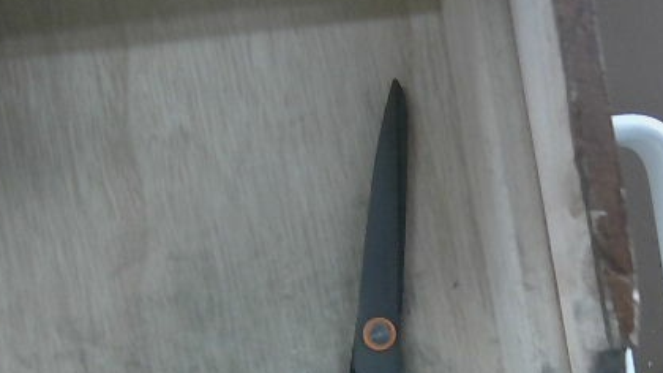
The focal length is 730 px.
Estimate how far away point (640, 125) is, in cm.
21.2
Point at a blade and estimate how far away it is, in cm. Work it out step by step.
Location: (376, 367)
Endpoints: (365, 244), (403, 245)
Size in the image = √((403 - 365)² + (245 - 244)²) = 38 px
Physical size ≈ 1.2 cm
Distance from the camera = focal length · physical size / size in the image = 730 · 1.2 / 38 = 23.1 cm
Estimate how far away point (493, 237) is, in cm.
22.1
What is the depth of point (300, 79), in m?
0.226
